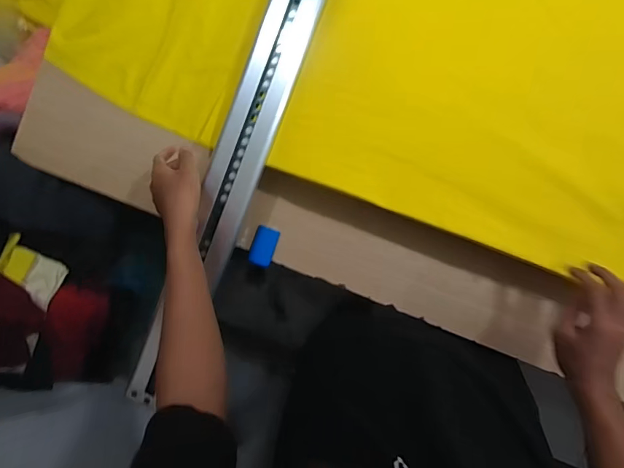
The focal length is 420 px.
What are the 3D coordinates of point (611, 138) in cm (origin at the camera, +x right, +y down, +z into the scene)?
(43.6, -13.9, 64.5)

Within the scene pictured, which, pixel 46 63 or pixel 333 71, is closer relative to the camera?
pixel 333 71

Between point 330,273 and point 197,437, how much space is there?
0.38 meters

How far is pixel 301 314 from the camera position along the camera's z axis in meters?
1.44

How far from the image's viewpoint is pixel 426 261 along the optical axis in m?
0.74

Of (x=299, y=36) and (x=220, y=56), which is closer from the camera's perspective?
(x=299, y=36)

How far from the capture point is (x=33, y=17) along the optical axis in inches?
39.57

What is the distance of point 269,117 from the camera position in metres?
0.67

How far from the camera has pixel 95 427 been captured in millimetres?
827

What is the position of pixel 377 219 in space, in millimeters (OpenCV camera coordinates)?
(115, -25, 751)

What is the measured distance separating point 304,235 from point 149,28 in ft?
1.56

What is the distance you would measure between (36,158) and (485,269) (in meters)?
0.84

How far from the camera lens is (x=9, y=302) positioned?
0.72m

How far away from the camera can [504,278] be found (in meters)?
0.72

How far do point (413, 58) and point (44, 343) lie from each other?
33.59 inches

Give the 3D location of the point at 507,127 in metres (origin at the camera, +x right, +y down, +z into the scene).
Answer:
(0.296, -0.162, 0.658)

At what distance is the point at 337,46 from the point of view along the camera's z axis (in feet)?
2.12

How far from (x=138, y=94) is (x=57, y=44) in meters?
0.17

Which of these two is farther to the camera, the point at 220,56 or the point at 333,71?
the point at 220,56

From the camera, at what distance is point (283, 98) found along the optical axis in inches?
26.31

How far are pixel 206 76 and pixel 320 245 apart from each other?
0.38 metres
